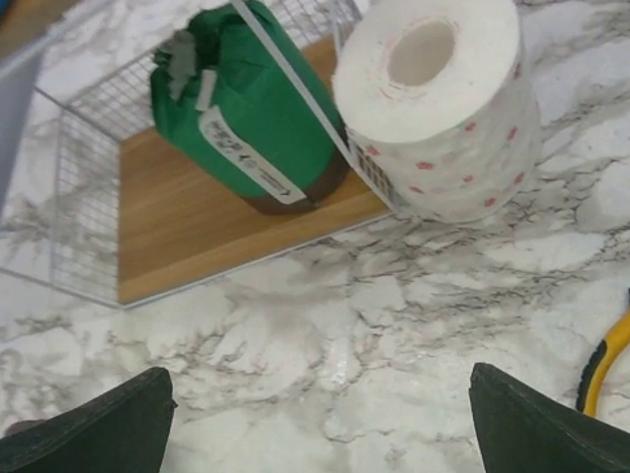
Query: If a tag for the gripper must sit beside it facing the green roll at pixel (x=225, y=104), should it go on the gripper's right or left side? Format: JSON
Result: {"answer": "left"}
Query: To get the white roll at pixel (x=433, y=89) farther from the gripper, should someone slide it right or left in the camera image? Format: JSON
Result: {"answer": "right"}
